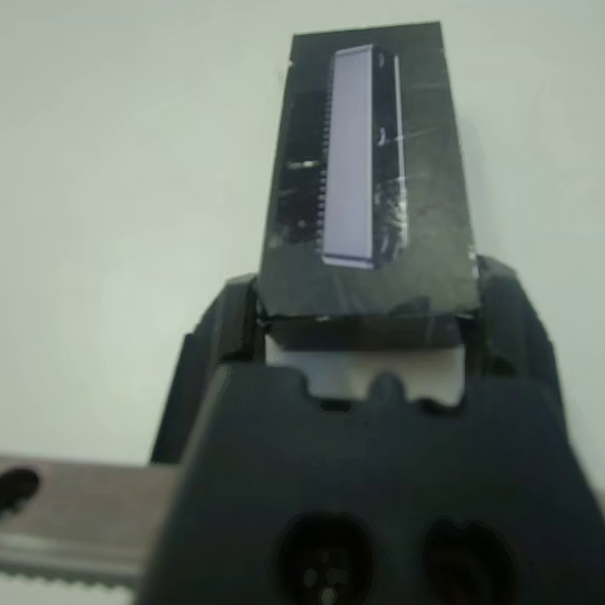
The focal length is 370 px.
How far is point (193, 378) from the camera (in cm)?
7.1
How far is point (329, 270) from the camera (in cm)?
9.2
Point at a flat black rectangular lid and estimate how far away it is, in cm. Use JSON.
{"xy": [366, 240], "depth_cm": 9.4}
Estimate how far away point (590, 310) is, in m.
0.120
